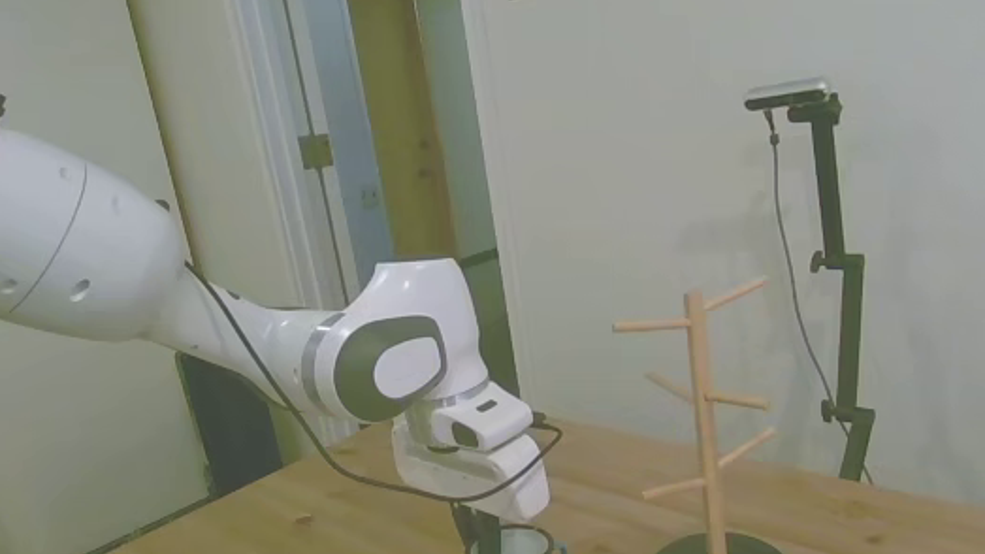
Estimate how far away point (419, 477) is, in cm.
78.3
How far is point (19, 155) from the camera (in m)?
0.419
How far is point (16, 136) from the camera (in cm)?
42.9
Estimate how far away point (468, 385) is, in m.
0.694
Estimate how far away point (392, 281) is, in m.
0.654
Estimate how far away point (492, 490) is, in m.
0.700
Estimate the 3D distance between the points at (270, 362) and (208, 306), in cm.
7.5
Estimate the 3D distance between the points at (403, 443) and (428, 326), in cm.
19.4
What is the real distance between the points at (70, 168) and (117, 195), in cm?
2.8
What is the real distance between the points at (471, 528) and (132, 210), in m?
0.449
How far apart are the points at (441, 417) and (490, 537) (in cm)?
15.8
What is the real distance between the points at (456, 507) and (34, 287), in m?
0.444
